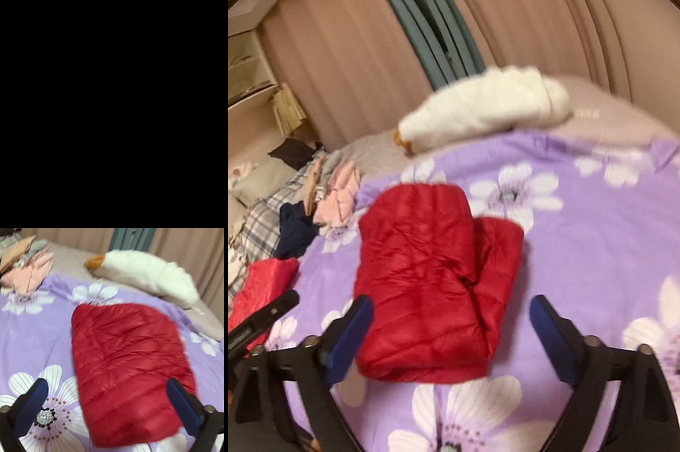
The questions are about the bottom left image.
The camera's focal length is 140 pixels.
Using depth, how far is the dark red puffer jacket located at (x=128, y=370) from the surface at (x=38, y=422)? Tell me briefly. Roughly 196 millimeters.
Using depth, how far is the surface at (x=72, y=368) from the white goose plush located at (x=144, y=274)? Tell me briefly. Roughly 507 millimeters.
Using depth, how far is the purple flowered bedspread located at (x=21, y=335) from the surface at (x=1, y=317)? Tell me briefly. Roughly 137 millimeters.
